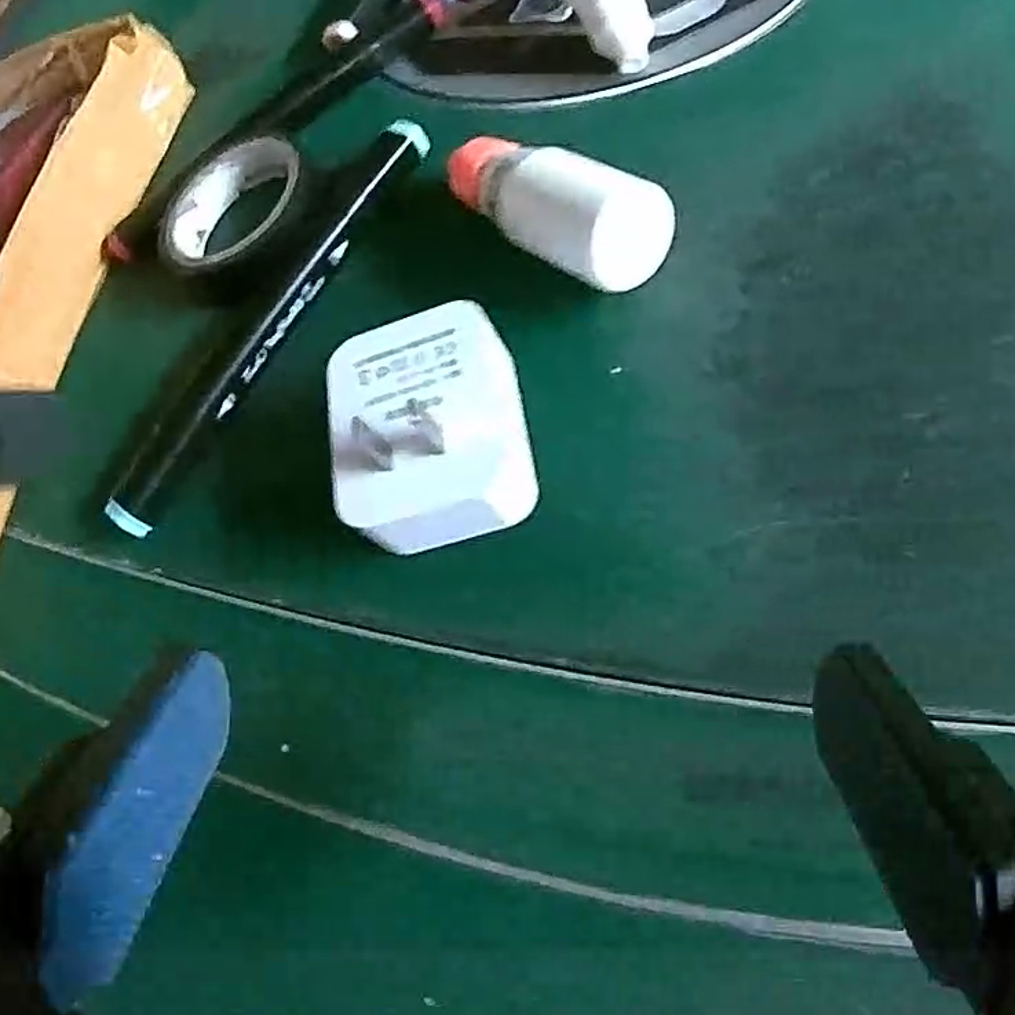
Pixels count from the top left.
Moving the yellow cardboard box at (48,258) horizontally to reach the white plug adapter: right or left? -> right
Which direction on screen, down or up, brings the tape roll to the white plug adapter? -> down
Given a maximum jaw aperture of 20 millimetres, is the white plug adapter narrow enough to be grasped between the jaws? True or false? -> false
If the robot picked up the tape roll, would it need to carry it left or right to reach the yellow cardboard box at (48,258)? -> left
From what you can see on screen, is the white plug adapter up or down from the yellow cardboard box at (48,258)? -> down
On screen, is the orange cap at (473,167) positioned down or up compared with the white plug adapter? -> up
